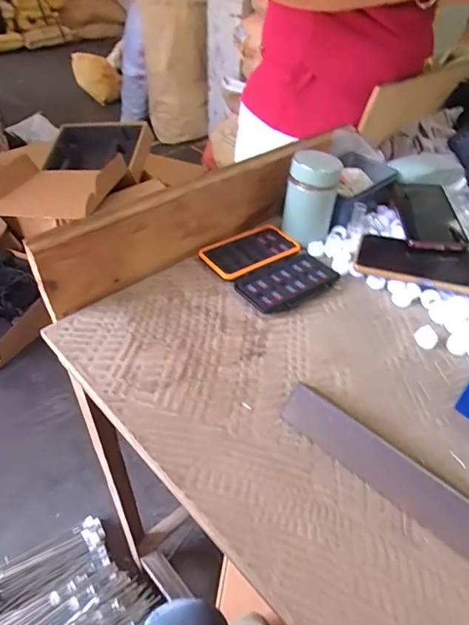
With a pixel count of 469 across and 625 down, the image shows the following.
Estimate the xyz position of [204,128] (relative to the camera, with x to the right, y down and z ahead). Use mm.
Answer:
(-185, -1147, 2693)

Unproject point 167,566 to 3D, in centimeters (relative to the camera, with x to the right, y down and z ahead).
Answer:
(-13.5, 51.3, 92.0)

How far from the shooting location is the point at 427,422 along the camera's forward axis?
1.352 ft

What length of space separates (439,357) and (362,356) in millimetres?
88

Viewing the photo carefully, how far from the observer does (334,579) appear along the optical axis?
314 mm

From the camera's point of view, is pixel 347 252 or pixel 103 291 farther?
pixel 347 252

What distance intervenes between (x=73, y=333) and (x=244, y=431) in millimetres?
213

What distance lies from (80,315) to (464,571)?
0.42 meters

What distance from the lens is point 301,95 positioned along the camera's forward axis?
0.69 meters

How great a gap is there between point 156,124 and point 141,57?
14.16 inches

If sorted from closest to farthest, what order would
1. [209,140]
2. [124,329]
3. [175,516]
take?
[124,329] < [175,516] < [209,140]

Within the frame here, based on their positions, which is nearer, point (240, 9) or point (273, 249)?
point (273, 249)

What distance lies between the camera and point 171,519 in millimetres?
973

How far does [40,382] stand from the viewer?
1.35m

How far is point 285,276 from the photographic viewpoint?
1.806 feet

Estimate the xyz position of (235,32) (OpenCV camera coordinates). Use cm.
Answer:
(0.6, -145.3, 220.9)

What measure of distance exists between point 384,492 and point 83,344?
1.043 feet

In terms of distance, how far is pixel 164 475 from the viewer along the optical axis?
0.37m

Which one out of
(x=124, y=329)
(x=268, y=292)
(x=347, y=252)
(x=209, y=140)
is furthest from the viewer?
(x=209, y=140)

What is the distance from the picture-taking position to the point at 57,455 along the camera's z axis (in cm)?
120.3

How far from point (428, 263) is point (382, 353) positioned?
180 mm

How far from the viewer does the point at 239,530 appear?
335mm

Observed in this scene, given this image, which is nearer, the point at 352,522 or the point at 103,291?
the point at 352,522
